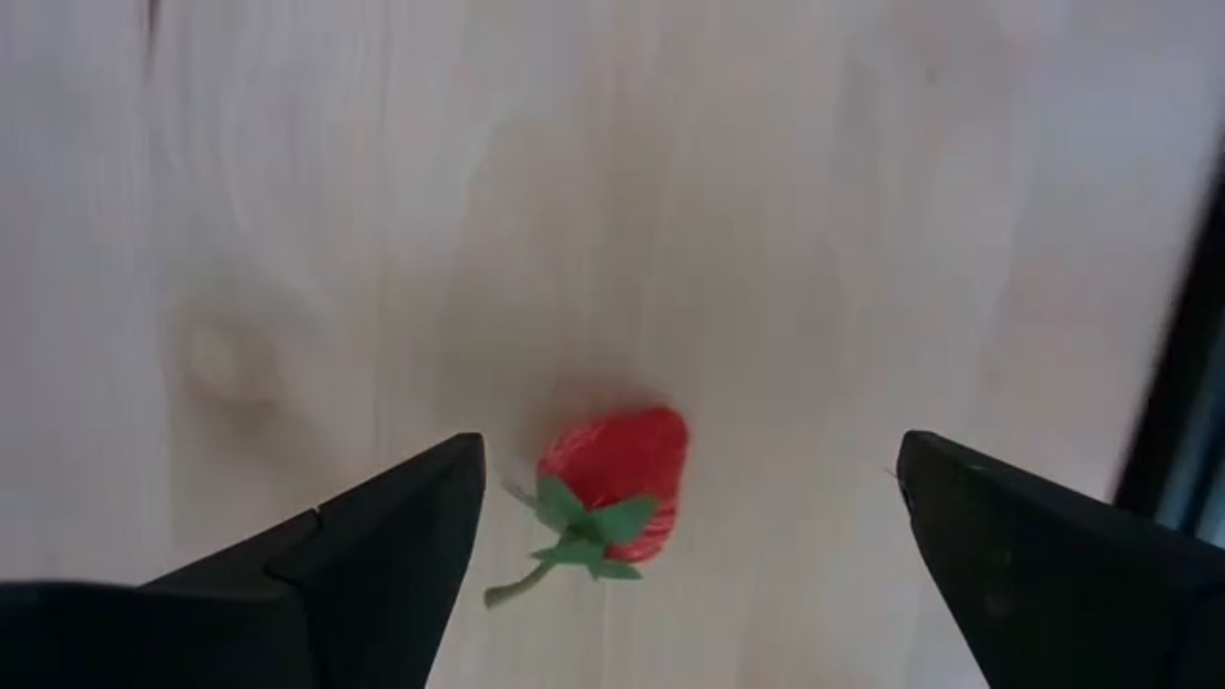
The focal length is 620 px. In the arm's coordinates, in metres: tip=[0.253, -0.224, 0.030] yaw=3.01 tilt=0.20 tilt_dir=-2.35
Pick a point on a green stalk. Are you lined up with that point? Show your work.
Green stalk: at (559, 506)
Going straight down, the gripper lands at: (650, 415)
Offset right in the image ≈ -0.020 m
Offset up in the image ≈ -0.016 m
Image right, in the arm's axes = (cos(yaw), sin(yaw)) = (cos(3.01), sin(3.01)) = (-0.991, 0.131)
Image up, in the arm's axes = (-sin(yaw), cos(yaw)) = (-0.131, -0.991)
Move = offset right × image right + offset up × image up = -0.020 × (-0.991, 0.131) + (-0.016) × (-0.131, -0.991) = (0.022, 0.013) m
New position = tip + move = (0.253, -0.224) + (0.022, 0.013) = (0.275, -0.211) m
Length of the move = √(0.022² + 0.013²) = 0.026 m
Lined up (within 0.02 m)? 0.026 ≥ 0.02, so no
